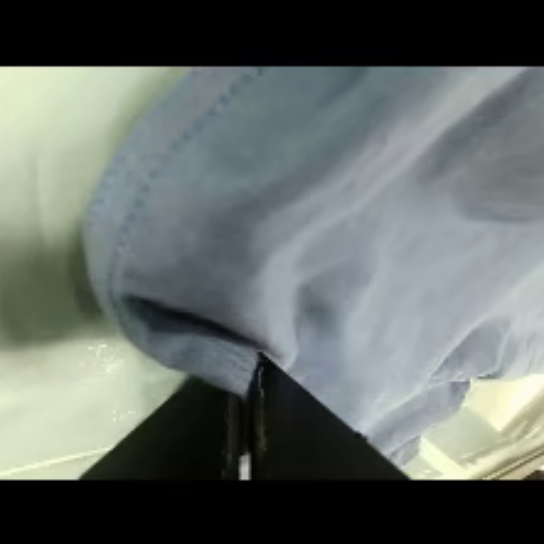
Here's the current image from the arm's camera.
Which one's nearer, the surface at <28, 456> or the surface at <45, 254>?
the surface at <45, 254>
At what distance from the camera does the surface at <104, 409> appear?
169 mm
Calculate the distance from the surface at <28, 456> to the surface at <104, 409>.
24 mm
Guess how far the surface at <35, 87> is from the lens.
105 mm
is the surface at <16, 439> closer than 80 mm to the camera
Write 1 for yes and 0 for no.
0
